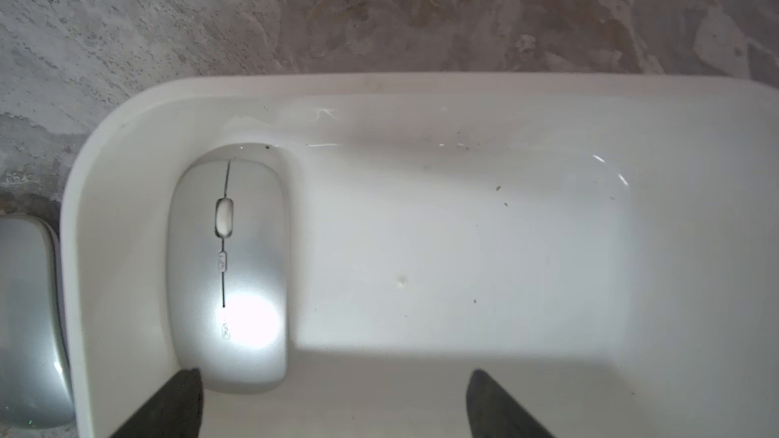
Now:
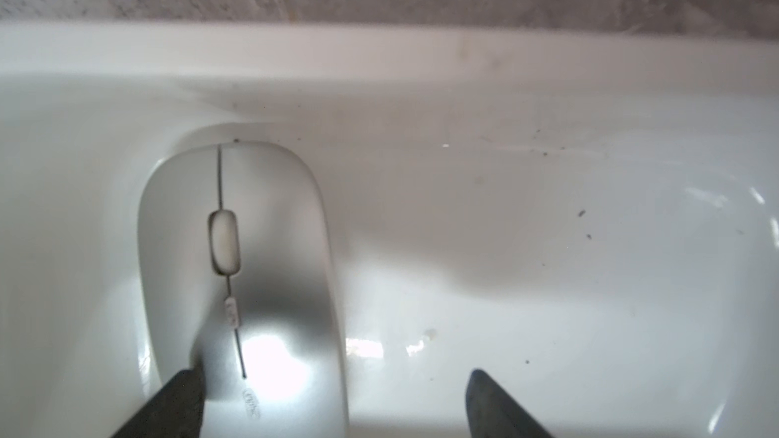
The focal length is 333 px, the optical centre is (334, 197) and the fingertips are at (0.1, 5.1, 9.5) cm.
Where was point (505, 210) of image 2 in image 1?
[446, 187]
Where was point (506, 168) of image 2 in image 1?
[442, 158]
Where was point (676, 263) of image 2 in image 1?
[569, 220]
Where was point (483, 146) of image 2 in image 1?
[426, 144]
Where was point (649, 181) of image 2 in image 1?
[540, 162]
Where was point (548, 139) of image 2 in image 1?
[467, 138]
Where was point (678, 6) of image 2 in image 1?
[542, 53]
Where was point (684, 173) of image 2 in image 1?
[564, 157]
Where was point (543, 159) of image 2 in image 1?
[468, 151]
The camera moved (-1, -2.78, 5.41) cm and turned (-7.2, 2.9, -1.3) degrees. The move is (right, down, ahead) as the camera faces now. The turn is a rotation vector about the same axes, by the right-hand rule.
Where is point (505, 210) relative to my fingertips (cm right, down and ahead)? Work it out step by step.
In image 1: (446, 187)
Lens distortion: small
Corrected for the turn = (446, 187) rotated by (7.2, -2.9, 1.3) degrees = (429, 148)
Shift in x = 429 - 505 = -76 px
Pixels from centre = 429 - 334 = 95 px
Depth = (focal length · move right - pixels from centre · move ahead) / shift = (333 · (-1) - 95 · 5.41) / (-76) = (-333 - 513.95) / (-76) = -846.95 / (-76) = 11.1 cm
Right of the camera = (x - centre x) · depth / focal length = (505 - 334) · 11.1 / 333 = 5.7 cm
Down from the camera = (y - centre y) · depth / focal length = (210 - 197) · 11.1 / 333 = 0.4 cm
From the fingertips = (right, down, depth) - fingertips = (5.7, 0.4, 11.1) - (0.1, 5.1, 9.5) = (5.6, -4.7, 1.6) cm
Between the fingers? no
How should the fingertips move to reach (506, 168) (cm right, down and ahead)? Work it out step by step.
In image 1: (442, 158)
Lens distortion: small
Corrected for the turn = (442, 158) rotated by (7.2, -2.9, 1.3) degrees = (427, 118)
Shift in x = 427 - 506 = -79 px
Pixels from centre = 427 - 334 = 93 px
Depth = (focal length · move right - pixels from centre · move ahead) / shift = (333 · (-1) - 93 · 5.41) / (-79) = (-333 - 503.13) / (-79) = -836.13 / (-79) = 10.6 cm
Right of the camera = (x - centre x) · depth / focal length = (506 - 334) · 10.6 / 333 = 5.5 cm
Down from the camera = (y - centre y) · depth / focal length = (168 - 197) · 10.6 / 333 = -0.9 cm
From the fingertips = (right, down, depth) - fingertips = (5.5, -0.9, 10.6) - (0.1, 5.1, 9.5) = (5.4, -6.0, 1.1) cm
Between the fingers? no
